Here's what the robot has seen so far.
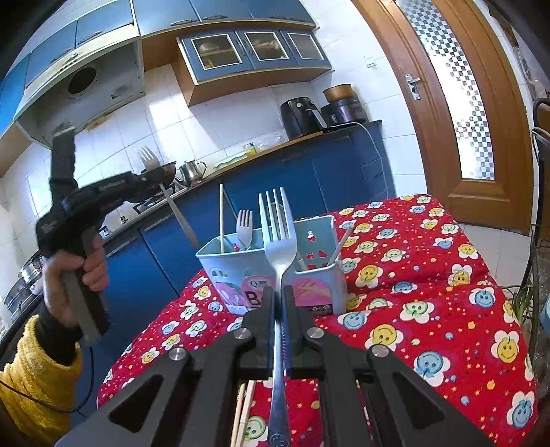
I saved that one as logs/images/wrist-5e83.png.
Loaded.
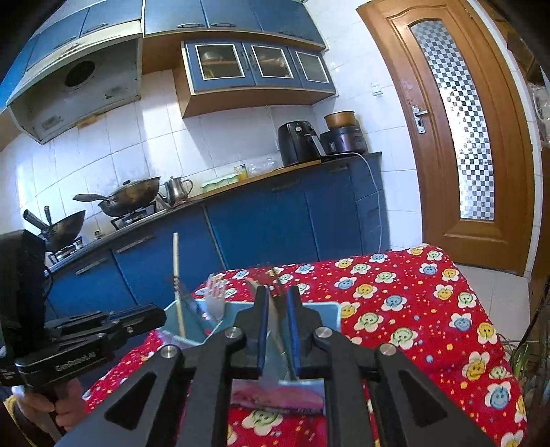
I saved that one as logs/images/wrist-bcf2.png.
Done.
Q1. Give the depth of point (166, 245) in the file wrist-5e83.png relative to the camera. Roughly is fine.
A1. I'd say 75 centimeters.

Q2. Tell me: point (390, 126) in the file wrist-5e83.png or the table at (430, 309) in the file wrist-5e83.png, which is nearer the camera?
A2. The table at (430, 309) in the file wrist-5e83.png, by the look of it.

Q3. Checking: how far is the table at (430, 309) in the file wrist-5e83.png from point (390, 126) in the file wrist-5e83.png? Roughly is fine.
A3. I get 151 centimeters.

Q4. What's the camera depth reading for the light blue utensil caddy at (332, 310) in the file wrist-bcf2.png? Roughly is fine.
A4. Somewhere near 17 centimeters.

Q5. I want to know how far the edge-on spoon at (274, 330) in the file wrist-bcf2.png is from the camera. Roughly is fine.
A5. Its depth is about 17 centimeters.

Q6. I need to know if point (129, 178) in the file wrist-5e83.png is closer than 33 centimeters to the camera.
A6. Yes

